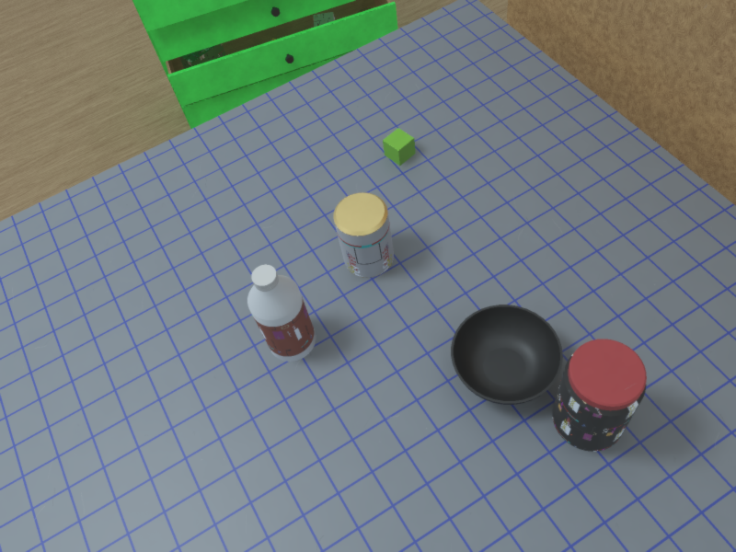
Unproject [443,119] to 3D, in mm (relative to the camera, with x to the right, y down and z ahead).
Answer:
(128, -265, 1139)

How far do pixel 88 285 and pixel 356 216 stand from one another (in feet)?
1.446

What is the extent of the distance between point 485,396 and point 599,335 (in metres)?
0.194

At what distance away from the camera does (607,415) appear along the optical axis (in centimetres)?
70.9

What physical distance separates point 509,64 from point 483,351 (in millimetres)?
571

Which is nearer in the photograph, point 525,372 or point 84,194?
point 525,372

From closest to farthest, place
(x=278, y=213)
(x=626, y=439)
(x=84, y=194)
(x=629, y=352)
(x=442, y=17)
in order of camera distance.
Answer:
(x=629, y=352), (x=626, y=439), (x=278, y=213), (x=84, y=194), (x=442, y=17)

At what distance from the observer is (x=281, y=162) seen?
3.699ft

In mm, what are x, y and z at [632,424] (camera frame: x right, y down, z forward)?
(322, 181, 821)

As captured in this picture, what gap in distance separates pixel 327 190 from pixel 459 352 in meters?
0.365

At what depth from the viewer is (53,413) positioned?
0.919 m

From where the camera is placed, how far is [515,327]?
35.02 inches

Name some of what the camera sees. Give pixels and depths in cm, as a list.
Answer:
- jar [598, 394]: 70.3 cm
- block [398, 146]: 106.7 cm
- can [364, 234]: 89.1 cm
- bottle [281, 314]: 82.4 cm

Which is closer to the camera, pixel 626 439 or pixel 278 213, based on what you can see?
pixel 626 439

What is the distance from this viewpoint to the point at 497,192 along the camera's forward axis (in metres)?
1.040

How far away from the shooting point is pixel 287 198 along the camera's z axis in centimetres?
108.2

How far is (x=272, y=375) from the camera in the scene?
2.993 feet

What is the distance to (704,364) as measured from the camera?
0.852 metres
